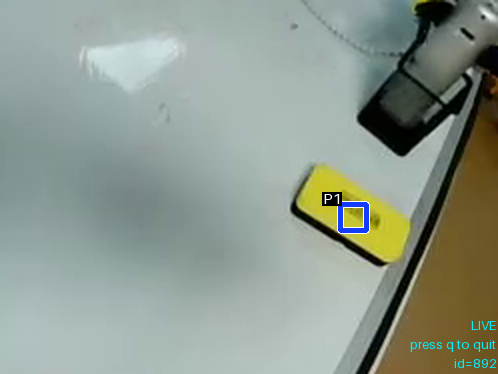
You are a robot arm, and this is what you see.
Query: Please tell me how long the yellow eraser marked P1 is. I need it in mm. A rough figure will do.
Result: About 115 mm
